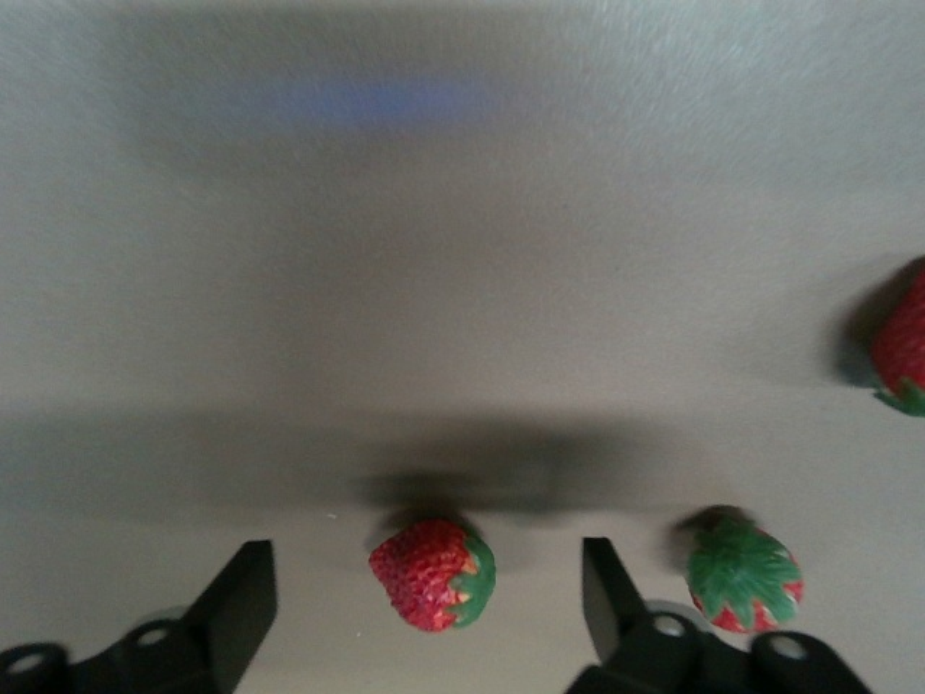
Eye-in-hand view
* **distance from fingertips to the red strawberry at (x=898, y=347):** 0.132 meters
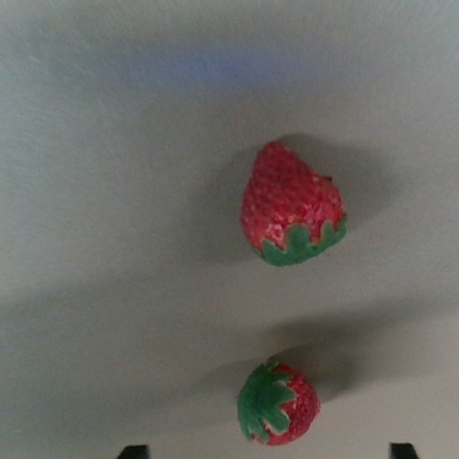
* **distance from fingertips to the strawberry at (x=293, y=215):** 0.085 meters
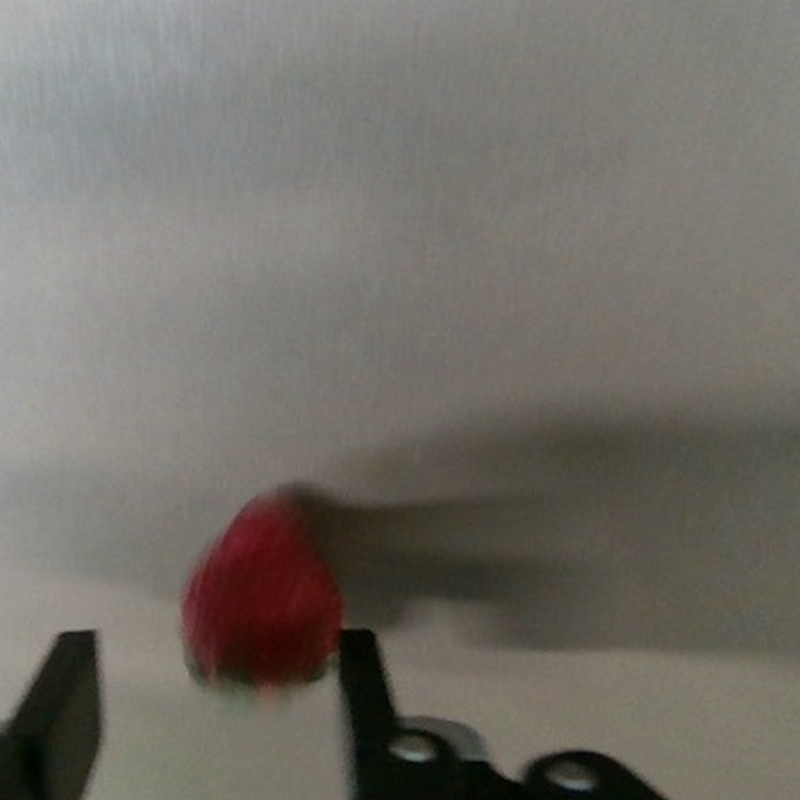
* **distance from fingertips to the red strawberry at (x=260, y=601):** 0.020 meters
